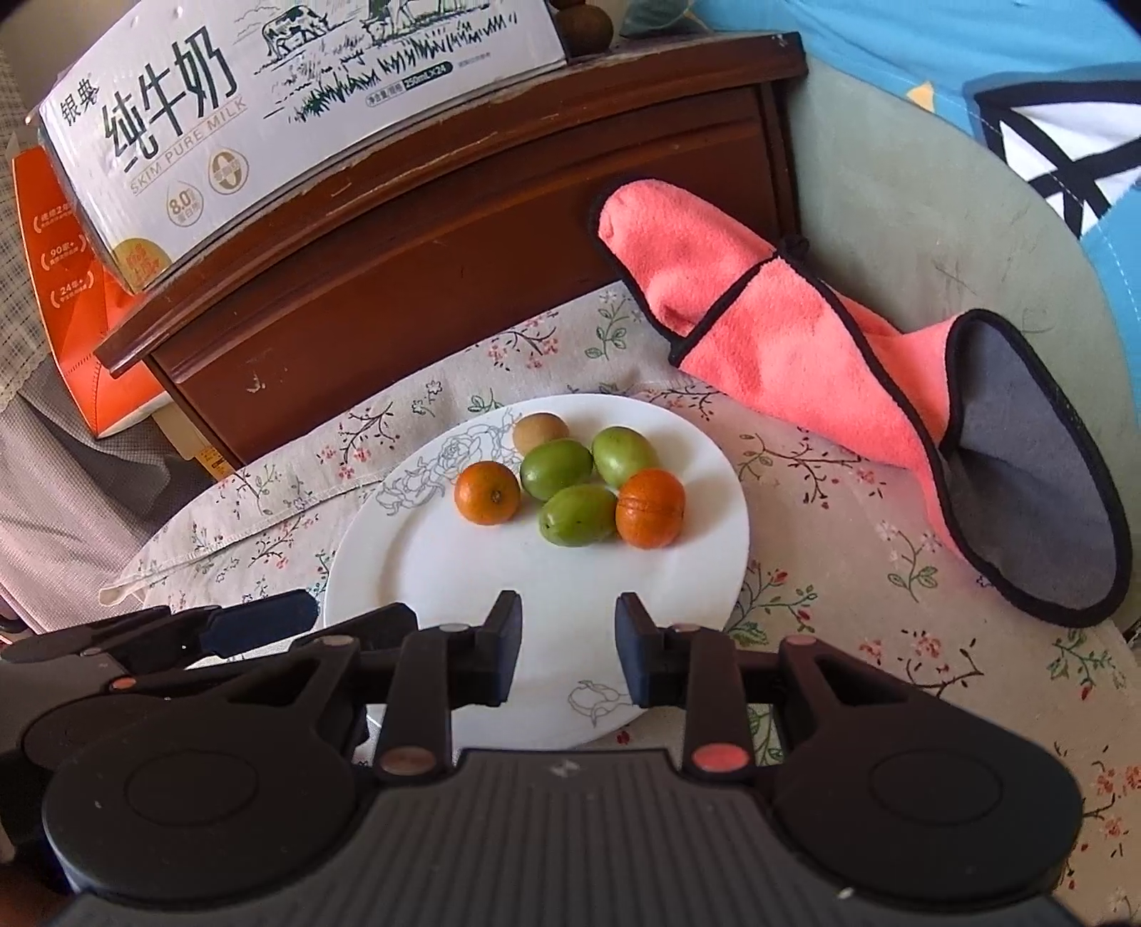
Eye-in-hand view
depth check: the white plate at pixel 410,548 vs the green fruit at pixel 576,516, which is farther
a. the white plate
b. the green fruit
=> a.
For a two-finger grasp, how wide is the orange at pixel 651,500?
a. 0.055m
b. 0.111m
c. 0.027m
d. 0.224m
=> c.
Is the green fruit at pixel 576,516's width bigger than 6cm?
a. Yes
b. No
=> b.
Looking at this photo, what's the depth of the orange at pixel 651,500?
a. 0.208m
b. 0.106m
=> a.
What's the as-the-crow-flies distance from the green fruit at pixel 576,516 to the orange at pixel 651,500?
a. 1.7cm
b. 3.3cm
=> b.
